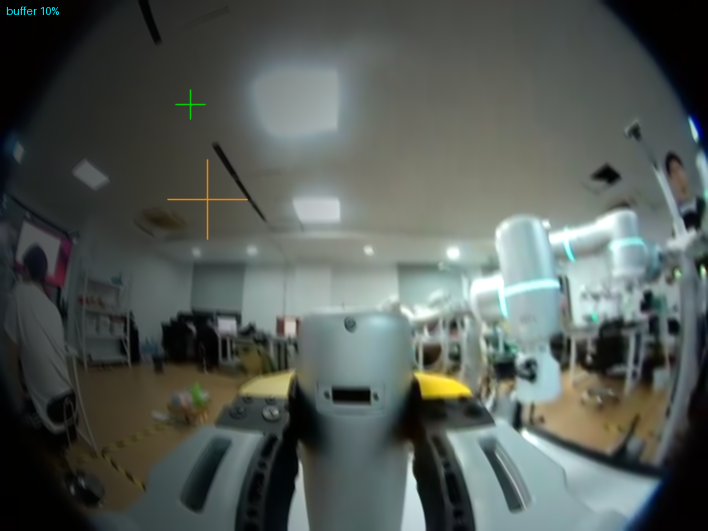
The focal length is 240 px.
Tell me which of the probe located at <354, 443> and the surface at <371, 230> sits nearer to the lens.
The probe located at <354, 443>, it seems.
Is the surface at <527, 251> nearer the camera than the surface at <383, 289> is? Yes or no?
yes
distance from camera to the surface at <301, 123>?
Its depth is about 1.54 meters.
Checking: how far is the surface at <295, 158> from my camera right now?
Maybe 2.06 meters.
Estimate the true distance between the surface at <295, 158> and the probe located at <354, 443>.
Somewhere around 2.40 meters.
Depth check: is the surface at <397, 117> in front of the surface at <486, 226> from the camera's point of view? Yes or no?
yes
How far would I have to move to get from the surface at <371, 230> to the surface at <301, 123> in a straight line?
They're about 2.47 meters apart.
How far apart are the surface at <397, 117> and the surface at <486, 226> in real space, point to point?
It comes to 2.69 meters.
